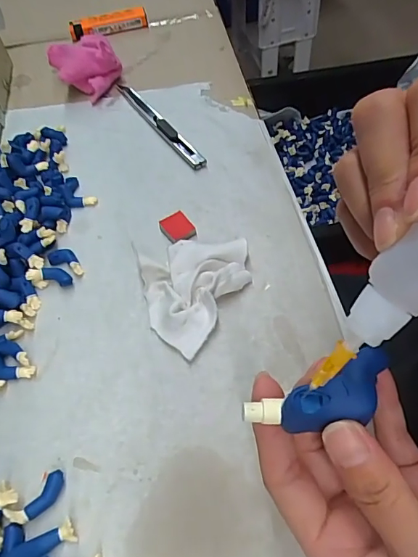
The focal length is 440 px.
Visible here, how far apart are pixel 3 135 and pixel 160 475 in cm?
30.9

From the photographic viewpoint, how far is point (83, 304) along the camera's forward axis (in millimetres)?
278

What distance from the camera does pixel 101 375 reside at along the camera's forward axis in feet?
0.821

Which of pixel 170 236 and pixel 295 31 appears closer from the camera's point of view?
pixel 170 236

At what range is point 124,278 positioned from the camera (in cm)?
28.5

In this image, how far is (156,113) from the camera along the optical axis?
365 mm

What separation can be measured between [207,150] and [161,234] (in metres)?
0.085

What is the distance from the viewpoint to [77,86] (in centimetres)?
39.0

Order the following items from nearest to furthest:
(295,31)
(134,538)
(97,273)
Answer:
(134,538), (97,273), (295,31)

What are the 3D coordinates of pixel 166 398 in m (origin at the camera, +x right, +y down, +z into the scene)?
(-0.023, 0.066, 0.240)

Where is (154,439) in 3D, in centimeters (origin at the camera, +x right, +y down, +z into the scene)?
(-2.8, 8.4, 22.8)

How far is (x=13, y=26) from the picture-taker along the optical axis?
88.9 centimetres

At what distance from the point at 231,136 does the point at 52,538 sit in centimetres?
29.2

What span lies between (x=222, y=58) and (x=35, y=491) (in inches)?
15.25

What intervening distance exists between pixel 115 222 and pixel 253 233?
0.100m

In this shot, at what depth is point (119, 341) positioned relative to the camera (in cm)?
26.1

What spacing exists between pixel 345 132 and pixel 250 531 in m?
0.620

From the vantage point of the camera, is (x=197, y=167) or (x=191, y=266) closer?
(x=191, y=266)

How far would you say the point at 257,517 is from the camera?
0.208 metres

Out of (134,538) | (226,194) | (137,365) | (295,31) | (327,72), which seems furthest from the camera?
(295,31)

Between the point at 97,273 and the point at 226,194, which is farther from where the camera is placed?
the point at 226,194

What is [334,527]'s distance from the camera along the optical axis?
6.31 inches

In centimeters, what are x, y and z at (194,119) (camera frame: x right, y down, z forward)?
(-1.2, -13.5, 37.0)
